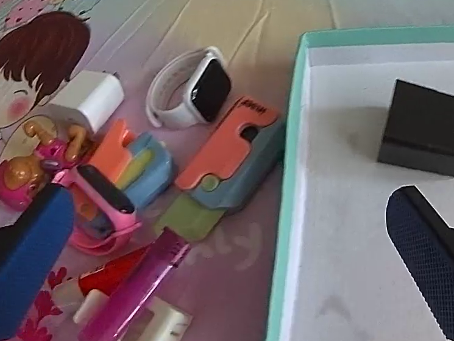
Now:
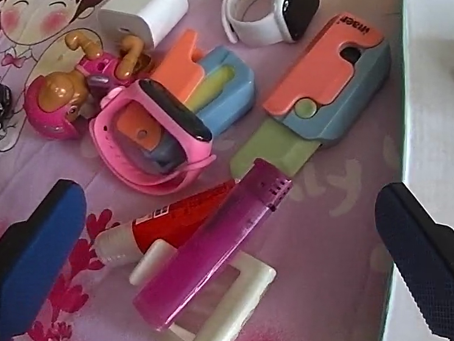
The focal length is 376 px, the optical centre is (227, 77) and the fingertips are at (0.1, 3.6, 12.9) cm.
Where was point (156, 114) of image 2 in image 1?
[89, 193]
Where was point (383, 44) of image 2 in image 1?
[279, 121]
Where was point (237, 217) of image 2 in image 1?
[148, 273]
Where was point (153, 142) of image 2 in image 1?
[92, 214]
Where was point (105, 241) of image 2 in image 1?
[60, 292]
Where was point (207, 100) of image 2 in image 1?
[133, 179]
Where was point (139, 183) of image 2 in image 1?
[84, 246]
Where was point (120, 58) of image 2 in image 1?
[68, 144]
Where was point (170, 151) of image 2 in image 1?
[105, 221]
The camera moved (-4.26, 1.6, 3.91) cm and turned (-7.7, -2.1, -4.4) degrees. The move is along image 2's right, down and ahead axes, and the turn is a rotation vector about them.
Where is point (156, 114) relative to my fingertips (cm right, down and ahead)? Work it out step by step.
Match in image 1: (89, 193)
Lens distortion: too large to triangulate
Estimated depth ≈ 16.7 cm
Right of the camera = (x − centre x) × depth ÷ focal length = (156 − 227) × 16.7 ÷ 376 = -3.2 cm
Down from the camera = (y − centre y) × depth ÷ focal length = (114 − 77) × 16.7 ÷ 376 = 1.6 cm
From the fingertips = (right, down, depth) − fingertips = (-3.2, 1.6, 16.7) − (0.1, 3.6, 12.9) = (-3.3, -2.0, 3.8) cm
Is that point where the fingertips would close? no
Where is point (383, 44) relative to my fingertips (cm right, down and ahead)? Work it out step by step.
Match in image 1: (279, 121)
Lens distortion: too large to triangulate
Estimated depth ≈ 17.9 cm
Right of the camera ≈ 7.9 cm
Down from the camera ≈ -1.6 cm
From the fingertips = (right, down, depth) − fingertips = (7.9, -1.6, 17.9) − (0.1, 3.6, 12.9) = (7.8, -5.2, 5.0) cm
Is that point where the fingertips would close? no
